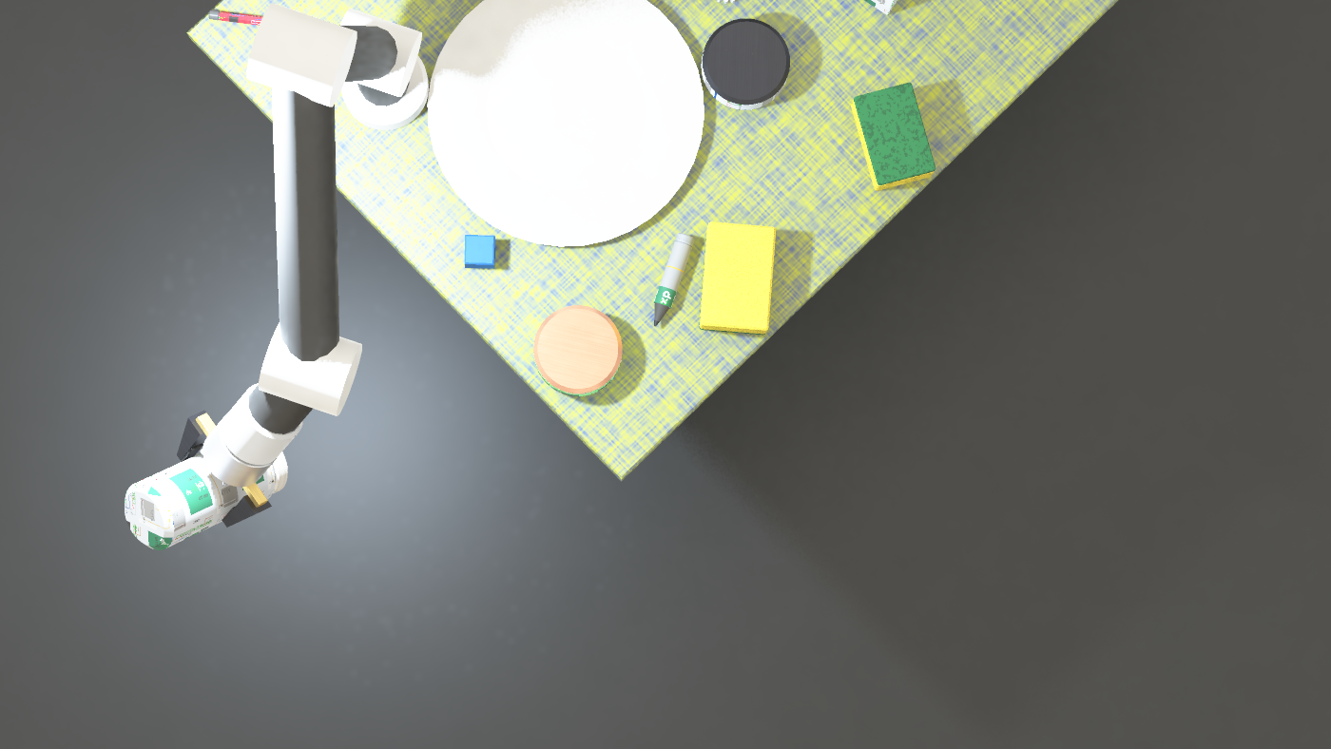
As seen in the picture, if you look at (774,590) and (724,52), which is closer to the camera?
(724,52)

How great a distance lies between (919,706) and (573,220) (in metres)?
0.880

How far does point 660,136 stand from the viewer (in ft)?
10.242

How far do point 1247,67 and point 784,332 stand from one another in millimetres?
631

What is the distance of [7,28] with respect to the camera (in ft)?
12.323

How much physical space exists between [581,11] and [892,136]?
0.326 metres

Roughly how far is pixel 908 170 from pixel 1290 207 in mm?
843

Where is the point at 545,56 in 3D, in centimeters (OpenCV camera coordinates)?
(-11.7, -30.9, 313.3)

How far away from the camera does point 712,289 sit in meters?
3.077

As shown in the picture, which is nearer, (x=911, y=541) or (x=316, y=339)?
(x=316, y=339)

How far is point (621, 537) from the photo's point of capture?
3.710 m

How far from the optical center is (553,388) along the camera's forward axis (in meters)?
3.086

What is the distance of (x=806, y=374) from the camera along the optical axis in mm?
3737

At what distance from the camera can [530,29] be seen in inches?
123.31

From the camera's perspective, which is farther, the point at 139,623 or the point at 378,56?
the point at 139,623

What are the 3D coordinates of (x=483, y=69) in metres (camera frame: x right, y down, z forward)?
(-0.177, -0.296, 3.126)

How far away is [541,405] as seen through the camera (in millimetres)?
3725
